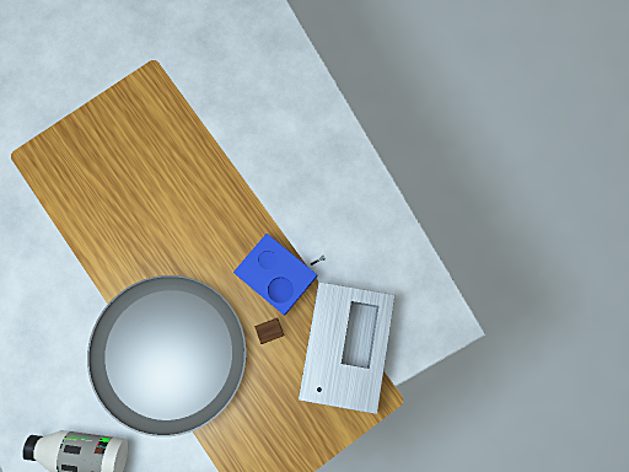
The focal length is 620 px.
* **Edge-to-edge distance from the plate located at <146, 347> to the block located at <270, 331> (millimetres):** 16 millimetres
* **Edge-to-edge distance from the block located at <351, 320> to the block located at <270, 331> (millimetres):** 33 millimetres
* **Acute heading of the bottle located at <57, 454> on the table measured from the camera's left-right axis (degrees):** 8°
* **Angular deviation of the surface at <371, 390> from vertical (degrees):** 90°
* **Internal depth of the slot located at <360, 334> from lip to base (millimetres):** 36 millimetres
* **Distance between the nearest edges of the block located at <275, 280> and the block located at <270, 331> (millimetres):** 8 millimetres
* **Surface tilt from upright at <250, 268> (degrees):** 90°
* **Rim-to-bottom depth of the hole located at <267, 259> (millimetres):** 5 millimetres
